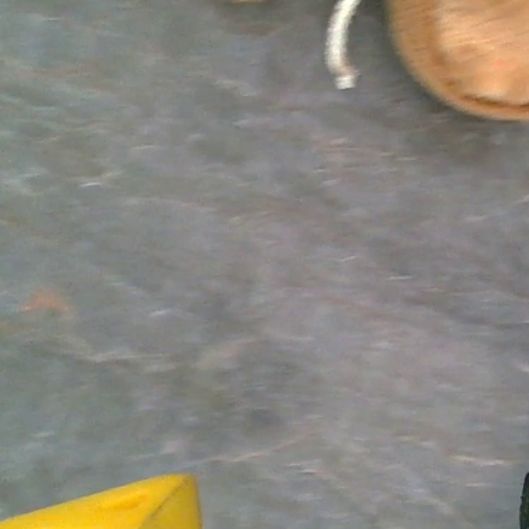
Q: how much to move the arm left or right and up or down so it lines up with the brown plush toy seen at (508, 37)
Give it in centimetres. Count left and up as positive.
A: -5.7, 6.9
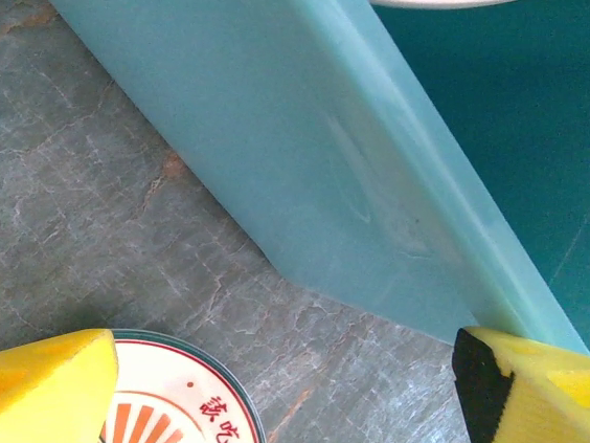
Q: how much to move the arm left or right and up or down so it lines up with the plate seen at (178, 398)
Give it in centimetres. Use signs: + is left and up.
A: 5.5, -12.2
